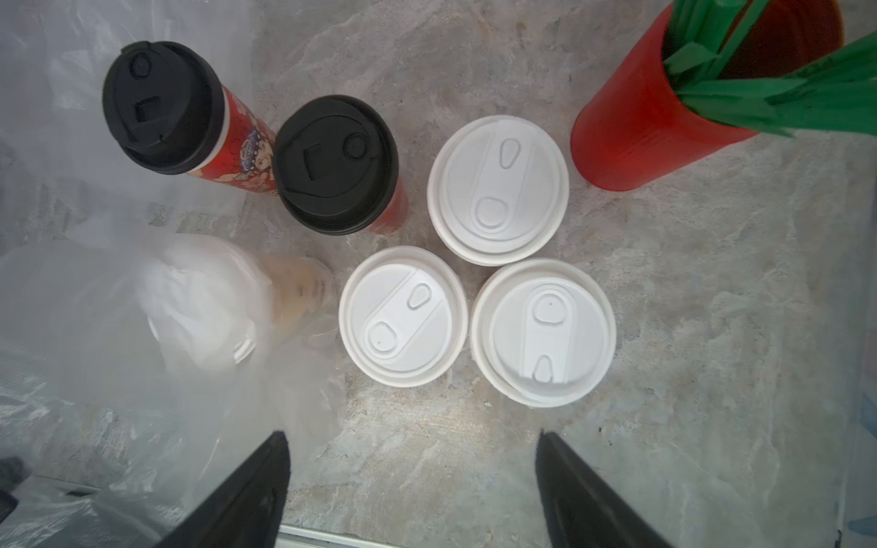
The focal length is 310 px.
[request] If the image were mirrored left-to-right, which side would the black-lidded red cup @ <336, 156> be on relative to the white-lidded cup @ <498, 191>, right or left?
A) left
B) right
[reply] B)
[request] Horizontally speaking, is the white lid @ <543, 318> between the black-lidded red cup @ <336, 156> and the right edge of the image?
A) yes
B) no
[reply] A)
